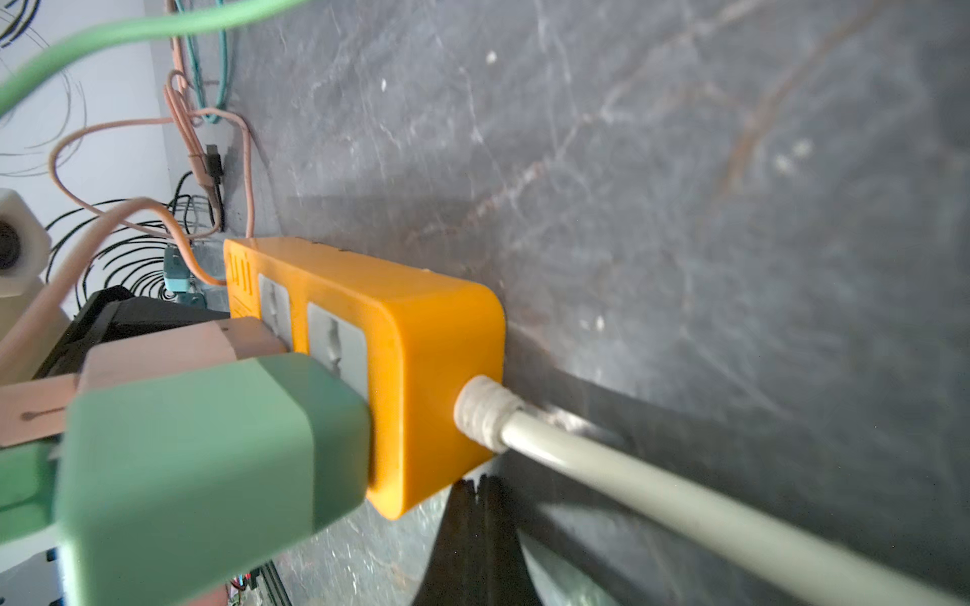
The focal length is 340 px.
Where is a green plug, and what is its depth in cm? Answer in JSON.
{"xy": [210, 451], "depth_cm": 6.0}
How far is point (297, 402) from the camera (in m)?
0.074
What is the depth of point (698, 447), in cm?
5.9
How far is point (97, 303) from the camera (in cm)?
19.3
